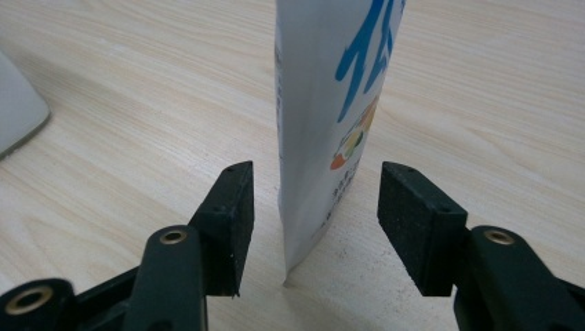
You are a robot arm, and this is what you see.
viewer distance to the spot at column 431, row 253: 7.2 cm.
depth to the spot at column 518, row 40: 28.0 cm.
distance from camera to the spot at column 203, row 105: 21.5 cm.
closer to camera (the spot at column 418, row 82 vs the spot at column 80, row 24): The spot at column 418, row 82.
